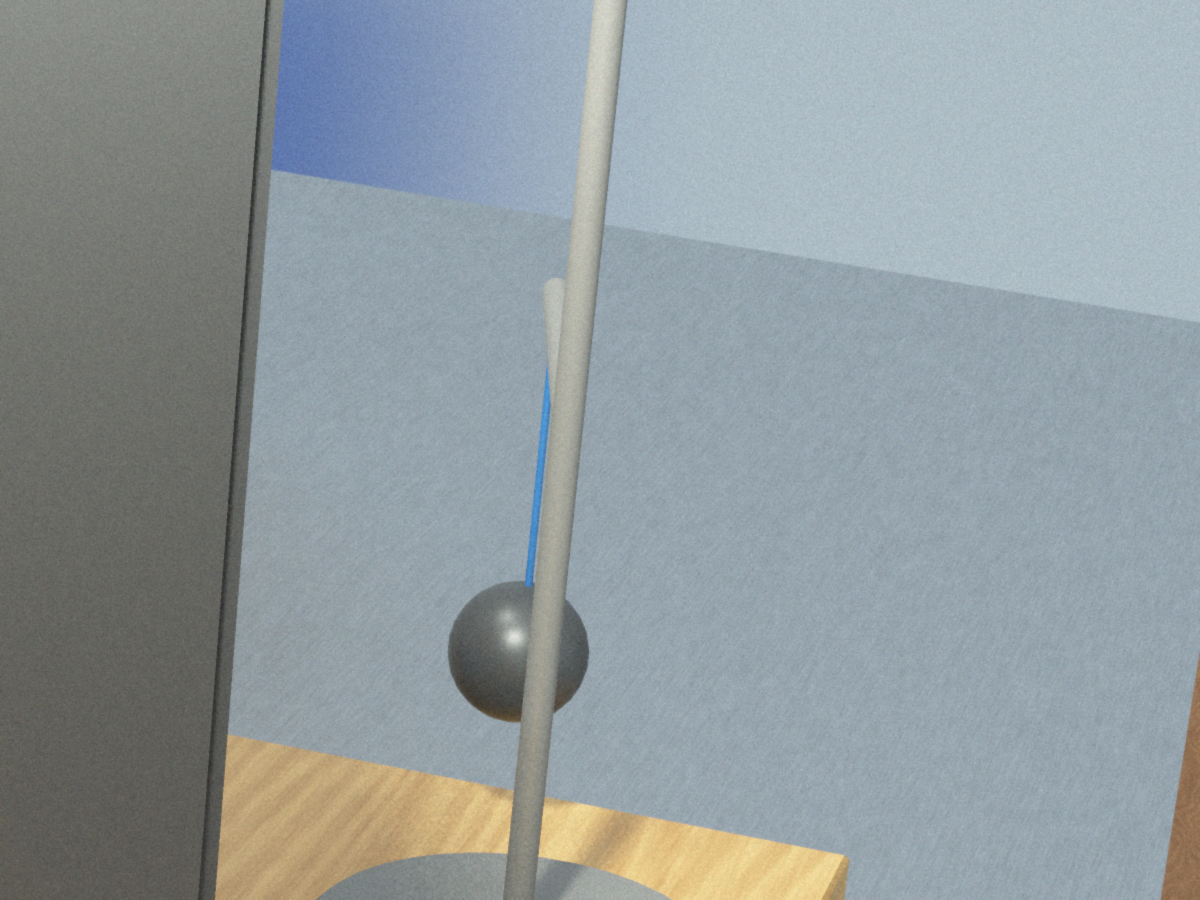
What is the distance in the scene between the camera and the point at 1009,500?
16.093 ft

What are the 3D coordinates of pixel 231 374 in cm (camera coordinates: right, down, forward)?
(-9.5, -1.9, 101.7)

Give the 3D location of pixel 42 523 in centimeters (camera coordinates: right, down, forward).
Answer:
(-14.4, 1.9, 102.2)

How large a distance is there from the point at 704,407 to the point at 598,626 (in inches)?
33.76

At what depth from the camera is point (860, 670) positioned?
4290 mm

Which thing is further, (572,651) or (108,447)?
(572,651)

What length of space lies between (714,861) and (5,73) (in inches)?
24.85

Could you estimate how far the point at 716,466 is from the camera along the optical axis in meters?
4.917

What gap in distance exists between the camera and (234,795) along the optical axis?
60.70 inches

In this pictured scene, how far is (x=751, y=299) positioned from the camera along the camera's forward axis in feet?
18.587

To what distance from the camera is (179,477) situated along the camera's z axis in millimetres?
1024

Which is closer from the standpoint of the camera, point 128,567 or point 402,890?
point 128,567

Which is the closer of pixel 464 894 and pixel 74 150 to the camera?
pixel 74 150

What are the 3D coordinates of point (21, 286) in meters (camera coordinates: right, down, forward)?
(-0.146, -0.041, 1.001)

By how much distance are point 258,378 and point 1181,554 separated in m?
1.199

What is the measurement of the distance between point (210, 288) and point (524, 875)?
1.444 feet

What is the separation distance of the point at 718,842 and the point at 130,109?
0.626 meters

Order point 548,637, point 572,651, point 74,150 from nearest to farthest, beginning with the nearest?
1. point 74,150
2. point 548,637
3. point 572,651

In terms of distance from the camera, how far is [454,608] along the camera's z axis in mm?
4346

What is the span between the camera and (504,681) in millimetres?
1472

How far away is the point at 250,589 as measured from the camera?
4339 millimetres

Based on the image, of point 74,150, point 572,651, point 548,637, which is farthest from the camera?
point 572,651

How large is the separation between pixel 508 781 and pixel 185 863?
9.348ft
